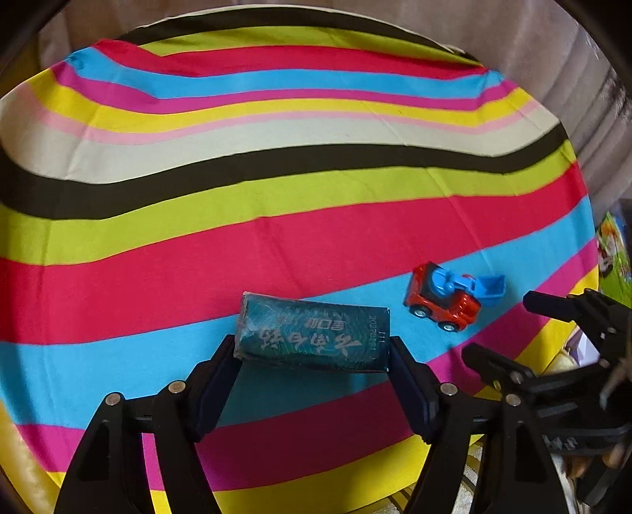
**The teal box seen at column 312, row 336 is where the red toy car has to end up. Which way does it move, left or right?**
left

**If the robot picked up the red toy car, which horizontal direction would it need to carry it to reach the striped cloth seen at column 277, row 166?**
left

**Destination is the red toy car. Moving the striped cloth seen at column 277, row 166 there: closer to the camera or farther from the camera?**
closer

**Which way in the image, up or down, should the robot move the red toy car to put it at the striped cloth seen at column 277, row 166?**
up

**i need to know: does the teal box seen at column 312, row 336 go farther from the camera or closer to the camera when it's moved to the striped cloth seen at column 277, row 166?**
farther

**The teal box seen at column 312, row 336 won't move. To reach it, does the striped cloth seen at column 277, row 166 go up or down in the image?**
down

